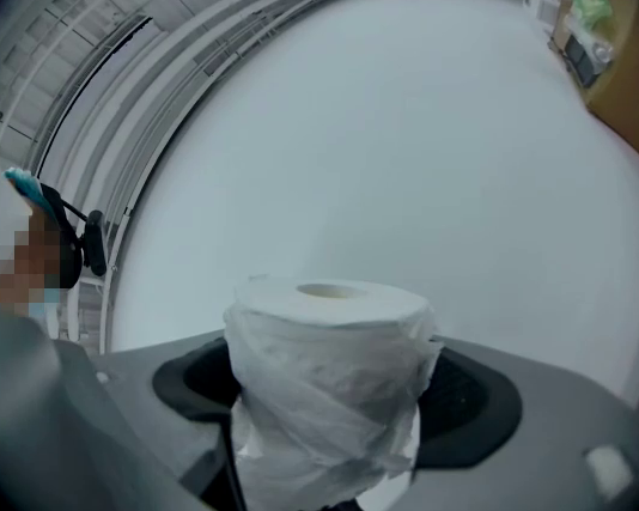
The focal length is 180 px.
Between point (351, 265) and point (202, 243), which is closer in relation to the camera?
point (351, 265)

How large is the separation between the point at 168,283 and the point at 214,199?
1.236 feet

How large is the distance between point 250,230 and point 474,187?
0.497 metres

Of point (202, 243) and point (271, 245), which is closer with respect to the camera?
point (271, 245)

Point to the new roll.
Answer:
[327, 334]

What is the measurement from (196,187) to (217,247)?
35.7cm

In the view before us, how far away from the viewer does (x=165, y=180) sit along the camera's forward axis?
861mm

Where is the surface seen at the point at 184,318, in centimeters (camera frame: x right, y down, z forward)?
(-43.0, 20.6, 49.4)

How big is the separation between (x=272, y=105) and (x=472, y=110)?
66.4cm

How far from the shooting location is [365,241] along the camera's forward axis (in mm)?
317

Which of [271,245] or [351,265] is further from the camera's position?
[271,245]

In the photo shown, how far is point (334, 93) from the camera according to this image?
1.462 ft

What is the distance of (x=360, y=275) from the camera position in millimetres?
307

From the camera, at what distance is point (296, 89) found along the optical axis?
0.533m

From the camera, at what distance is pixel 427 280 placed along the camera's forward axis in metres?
0.262

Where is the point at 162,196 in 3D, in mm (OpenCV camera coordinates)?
(-899, -319, 817)

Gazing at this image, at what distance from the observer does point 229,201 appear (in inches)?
20.04

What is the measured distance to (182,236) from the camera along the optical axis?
596 mm
